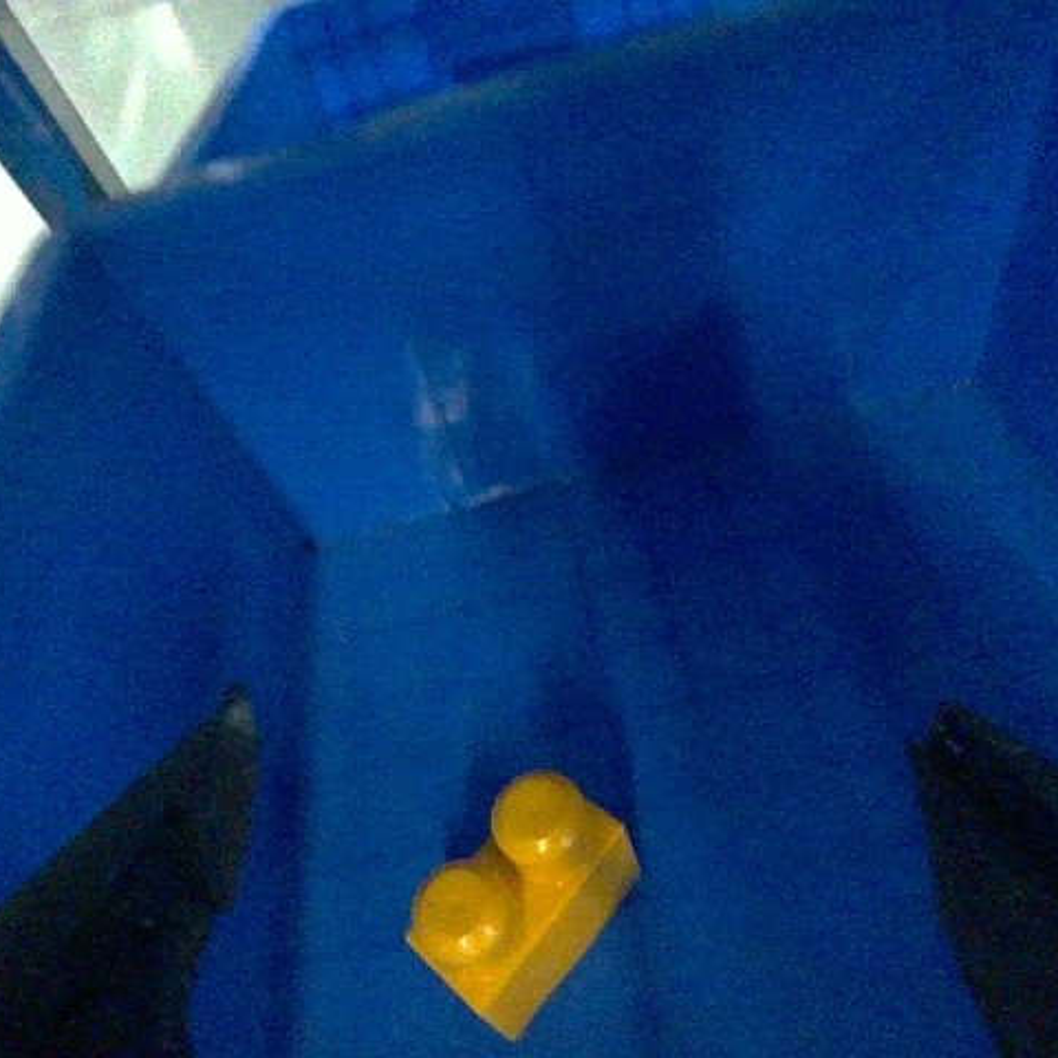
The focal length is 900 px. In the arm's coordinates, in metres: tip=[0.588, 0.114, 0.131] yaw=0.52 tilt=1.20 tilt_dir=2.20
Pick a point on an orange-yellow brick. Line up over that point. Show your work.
Orange-yellow brick: at (523, 900)
Spot straight below the gripper: (725, 1032)
Offset right in the picture ≈ -0.046 m
Offset up in the picture ≈ 0.029 m
Picture right, in the arm's axes = (cos(yaw), sin(yaw)) = (cos(0.52), sin(0.52)) = (0.868, 0.497)
Picture up, in the arm's axes = (-sin(yaw), cos(yaw)) = (-0.497, 0.868)
Move = offset right × picture right + offset up × picture up = -0.046 × (0.868, 0.497) + 0.029 × (-0.497, 0.868) = (-0.054, 0.002) m
New position = tip + move = (0.588, 0.114) + (-0.054, 0.002) = (0.534, 0.116) m
Length of the move = √((-0.054)² + 0.002²) = 0.054 m
Already lined up (within 0.02 m)? 0.054 ≥ 0.02, so no
